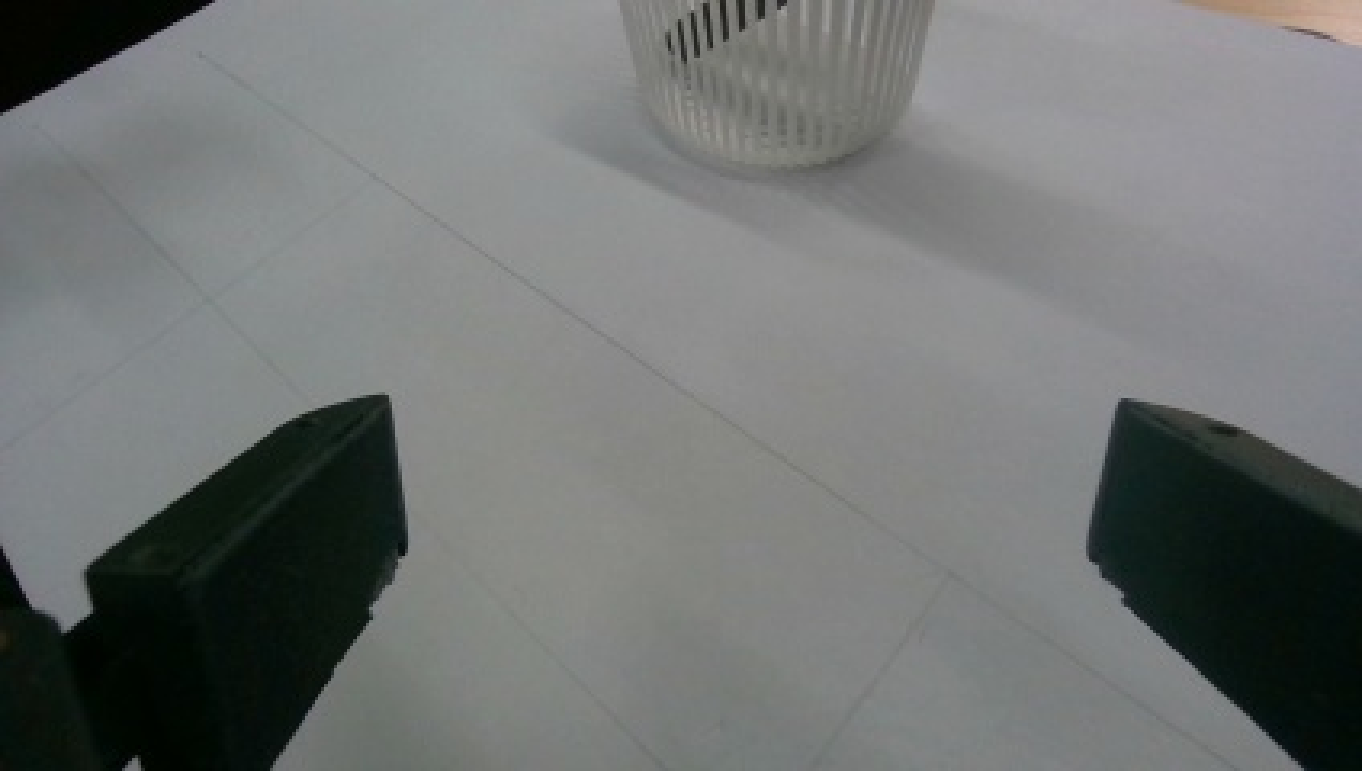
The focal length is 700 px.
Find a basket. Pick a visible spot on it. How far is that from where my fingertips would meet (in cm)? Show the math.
Where the fingertips would meet: pixel (734, 425), depth ≈ 11.2 cm
Basket: pixel (778, 88), depth ≈ 26.0 cm
Ahead = object depth - fingertip depth = 26.0 - 11.2 = 14.8 cm
Right of the fingertips ≈ 2.8 cm
Down from the fingertips ≈ -11.7 cm
Total distance = sqrt(ahead^2 + right^2 + down^2) = sqrt(14.8^2 + 2.8^2 + (-11.7)^2) = 19.1 cm
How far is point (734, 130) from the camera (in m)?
0.283
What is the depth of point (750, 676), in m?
0.195
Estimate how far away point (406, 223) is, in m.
0.315
